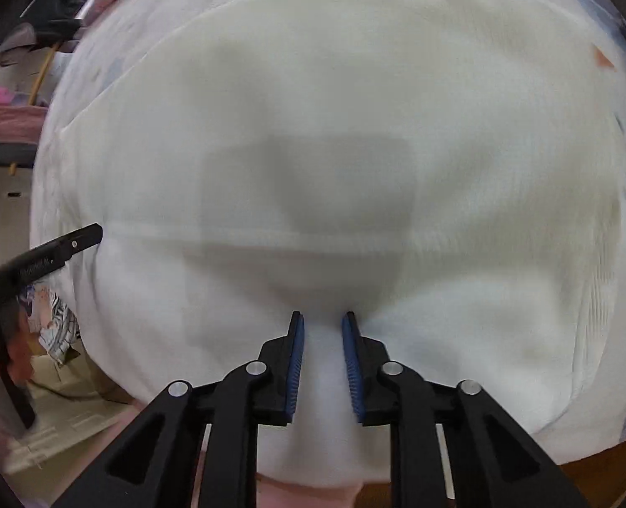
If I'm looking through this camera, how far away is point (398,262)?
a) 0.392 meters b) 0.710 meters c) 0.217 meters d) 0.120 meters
d
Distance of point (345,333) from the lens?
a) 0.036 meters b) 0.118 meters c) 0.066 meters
b
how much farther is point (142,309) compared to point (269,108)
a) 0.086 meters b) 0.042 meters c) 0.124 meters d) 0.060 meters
b
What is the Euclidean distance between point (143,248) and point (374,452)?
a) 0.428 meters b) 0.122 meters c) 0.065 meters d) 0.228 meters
d
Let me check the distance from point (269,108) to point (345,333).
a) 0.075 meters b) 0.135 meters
b
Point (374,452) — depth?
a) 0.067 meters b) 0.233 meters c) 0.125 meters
c
